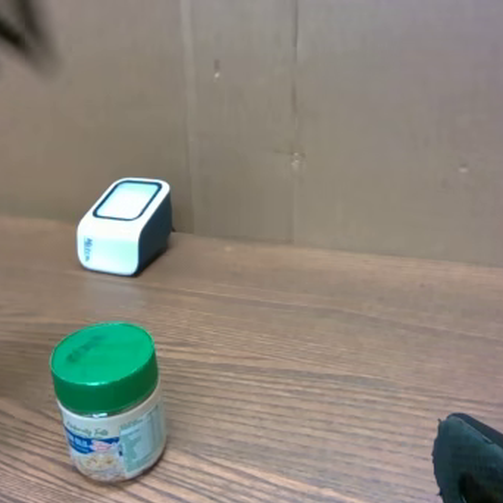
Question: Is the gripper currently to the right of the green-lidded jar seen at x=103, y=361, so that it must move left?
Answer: Yes

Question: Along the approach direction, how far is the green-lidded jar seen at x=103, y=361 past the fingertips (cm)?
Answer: ~17.0 cm

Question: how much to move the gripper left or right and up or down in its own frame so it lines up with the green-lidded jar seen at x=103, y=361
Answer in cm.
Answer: 6.6 cm left, 10.6 cm down

